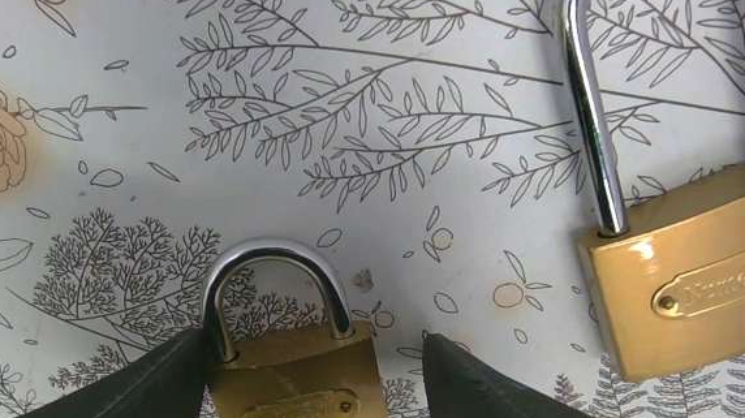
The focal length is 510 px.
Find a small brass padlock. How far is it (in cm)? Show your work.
Location: (297, 403)
Edge pixels: (218, 369), (368, 336)
Apparent span = √((368 - 218)² + (369 - 336)²) = 154 px
Real span ≈ 4.3 cm
Distance from the camera = focal length × real span / apparent span = 510 × 4.3 / 154 = 14.2 cm
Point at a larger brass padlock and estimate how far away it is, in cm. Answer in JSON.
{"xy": [674, 292], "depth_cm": 12.6}
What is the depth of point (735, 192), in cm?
11.8
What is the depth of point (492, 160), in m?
0.129
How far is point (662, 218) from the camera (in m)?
0.122
